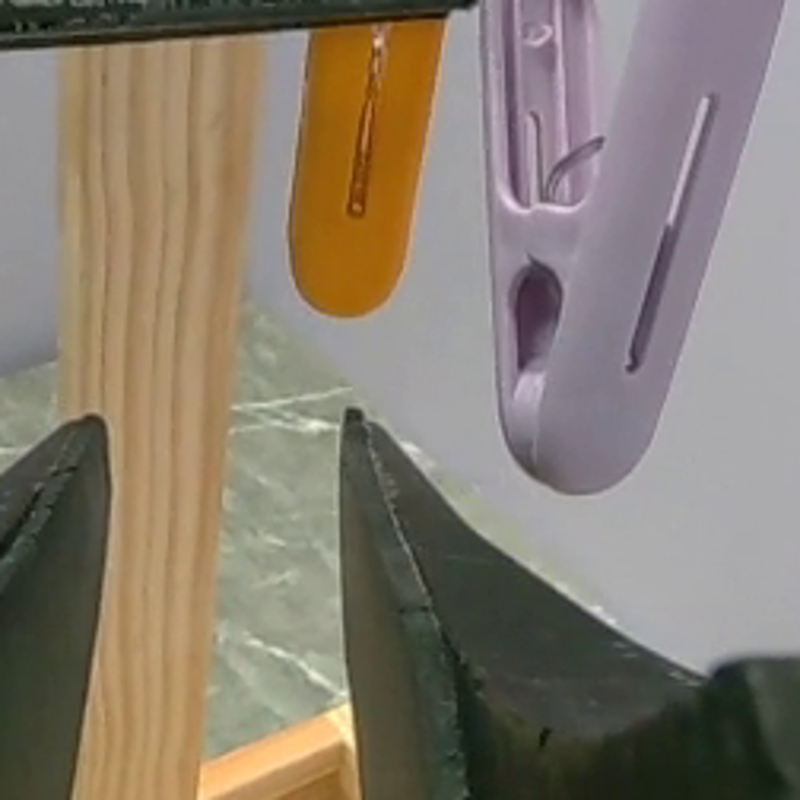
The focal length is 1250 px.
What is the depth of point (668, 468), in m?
0.60
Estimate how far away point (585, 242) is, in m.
0.13
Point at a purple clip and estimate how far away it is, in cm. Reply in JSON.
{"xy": [601, 220], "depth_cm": 12.6}
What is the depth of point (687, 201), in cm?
12.4
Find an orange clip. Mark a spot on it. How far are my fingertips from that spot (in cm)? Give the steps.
Where the fingertips would meet: pixel (217, 450), depth ≈ 14.9 cm
Orange clip: pixel (369, 96), depth ≈ 14.7 cm
Forward = object depth - fingertip depth = 14.7 - 14.9 = -0.2 cm
Right of the fingertips ≈ 1.8 cm
Down from the fingertips ≈ -4.2 cm
Total distance = √(forward² + right² + down²) = √((-0.2)² + 1.8² + (-4.2)²) = 4.6 cm
